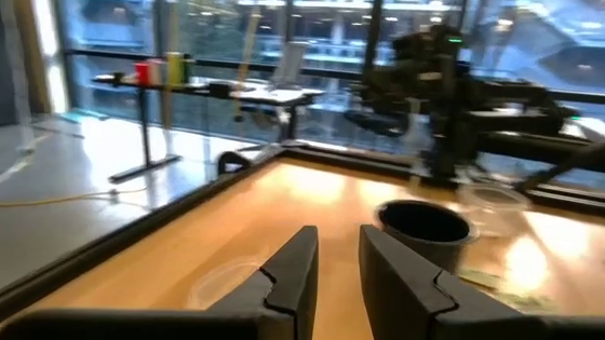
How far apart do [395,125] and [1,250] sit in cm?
266.7

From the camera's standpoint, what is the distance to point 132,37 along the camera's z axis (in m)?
3.693

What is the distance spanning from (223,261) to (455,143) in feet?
1.666

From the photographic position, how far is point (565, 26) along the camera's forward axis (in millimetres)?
2626

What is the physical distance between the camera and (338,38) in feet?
10.533

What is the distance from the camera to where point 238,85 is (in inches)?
95.82

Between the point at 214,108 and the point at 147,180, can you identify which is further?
the point at 214,108

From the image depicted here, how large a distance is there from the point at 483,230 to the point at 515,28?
2829 mm

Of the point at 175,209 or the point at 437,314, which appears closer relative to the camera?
the point at 437,314

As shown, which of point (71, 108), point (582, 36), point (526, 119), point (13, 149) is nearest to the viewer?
point (526, 119)

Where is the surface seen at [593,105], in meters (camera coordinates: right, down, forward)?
(2.227, -0.495, 2.693)

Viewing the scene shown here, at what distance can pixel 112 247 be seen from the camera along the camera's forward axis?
0.409 meters

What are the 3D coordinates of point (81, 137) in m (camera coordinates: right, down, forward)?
(-2.306, -0.337, 3.598)

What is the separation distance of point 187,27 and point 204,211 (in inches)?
137.10

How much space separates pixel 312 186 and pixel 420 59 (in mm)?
295

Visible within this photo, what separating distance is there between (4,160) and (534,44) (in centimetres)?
431.6

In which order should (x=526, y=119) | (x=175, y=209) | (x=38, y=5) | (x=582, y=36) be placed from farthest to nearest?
(x=38, y=5) > (x=582, y=36) > (x=526, y=119) > (x=175, y=209)

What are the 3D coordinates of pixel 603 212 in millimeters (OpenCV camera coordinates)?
(573, 81, 665)

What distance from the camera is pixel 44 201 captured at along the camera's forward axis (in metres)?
2.246

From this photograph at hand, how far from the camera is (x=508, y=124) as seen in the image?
2.357ft

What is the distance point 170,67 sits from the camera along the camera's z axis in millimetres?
2344

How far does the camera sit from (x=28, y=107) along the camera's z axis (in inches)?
143.19

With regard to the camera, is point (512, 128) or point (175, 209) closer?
point (175, 209)
